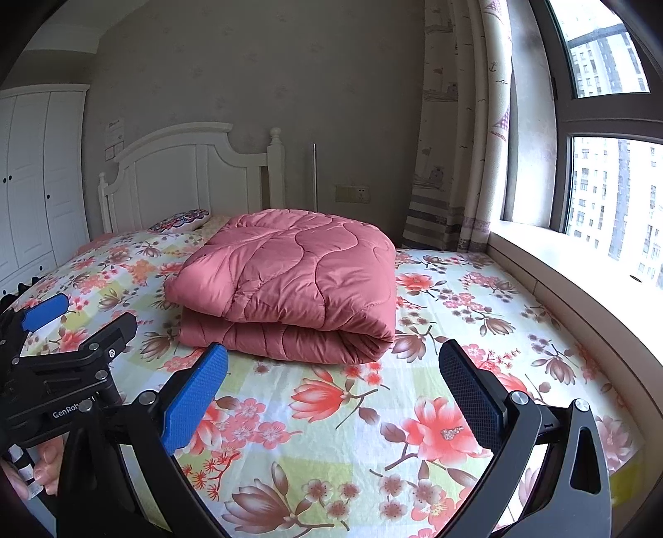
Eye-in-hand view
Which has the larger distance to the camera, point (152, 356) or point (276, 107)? point (276, 107)
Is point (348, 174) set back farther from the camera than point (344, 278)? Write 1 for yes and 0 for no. 1
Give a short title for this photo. Bedroom with a robot gripper
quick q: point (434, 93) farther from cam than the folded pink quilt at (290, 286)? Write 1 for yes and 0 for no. 1
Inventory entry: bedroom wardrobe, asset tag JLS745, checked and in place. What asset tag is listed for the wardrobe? JLS745
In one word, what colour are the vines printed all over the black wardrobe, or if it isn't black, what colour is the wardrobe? White
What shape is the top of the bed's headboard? Curved, like an arch
